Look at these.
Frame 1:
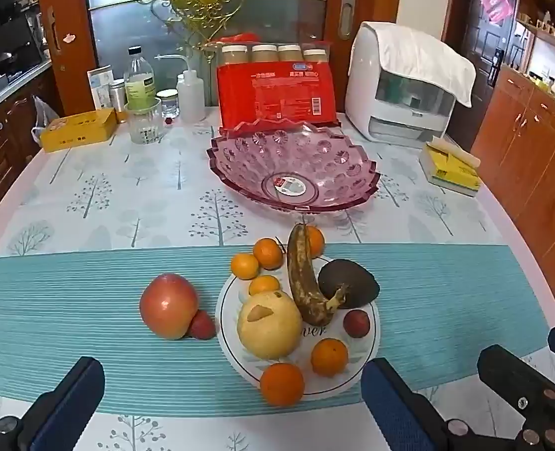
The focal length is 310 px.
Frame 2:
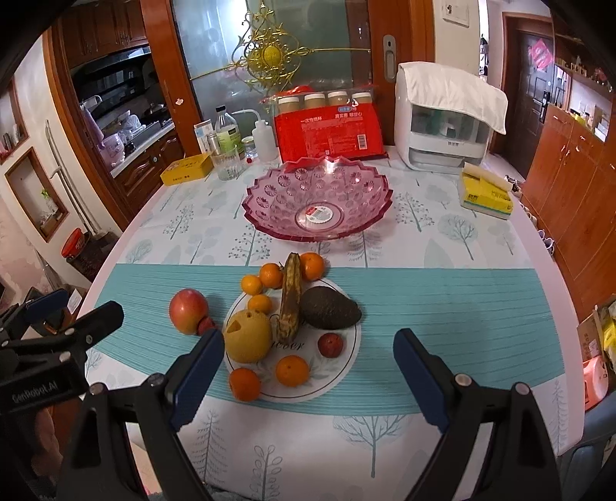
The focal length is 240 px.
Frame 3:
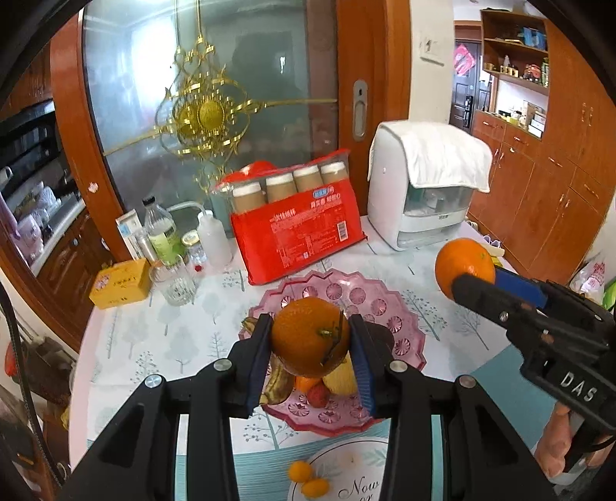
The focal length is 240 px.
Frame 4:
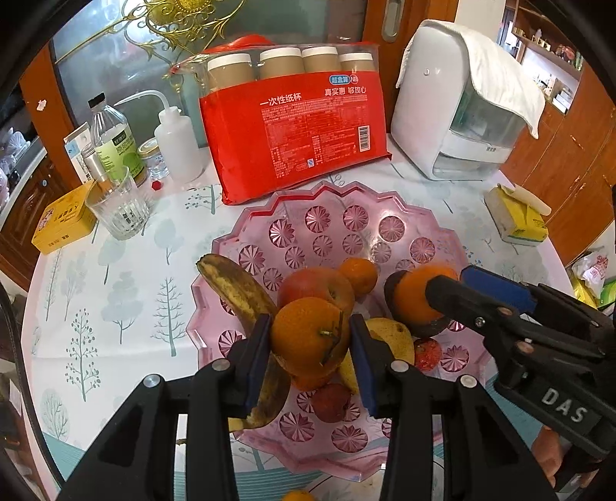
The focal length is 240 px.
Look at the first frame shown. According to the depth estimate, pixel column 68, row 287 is 336 millimeters from the camera.
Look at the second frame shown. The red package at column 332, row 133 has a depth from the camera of 536 millimeters.
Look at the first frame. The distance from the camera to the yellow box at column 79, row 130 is 585 millimeters.
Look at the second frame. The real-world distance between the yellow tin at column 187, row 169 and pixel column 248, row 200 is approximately 404 millimeters.
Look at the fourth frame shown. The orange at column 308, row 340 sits 95 millimeters from the camera.
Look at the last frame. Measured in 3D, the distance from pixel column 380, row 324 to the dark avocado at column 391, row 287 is 45 millimeters.
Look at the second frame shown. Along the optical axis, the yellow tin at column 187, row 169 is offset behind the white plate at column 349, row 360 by 354 millimeters.
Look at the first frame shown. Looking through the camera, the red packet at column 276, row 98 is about 634 millimeters away.
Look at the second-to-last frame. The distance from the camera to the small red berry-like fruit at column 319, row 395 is 281 millimeters.
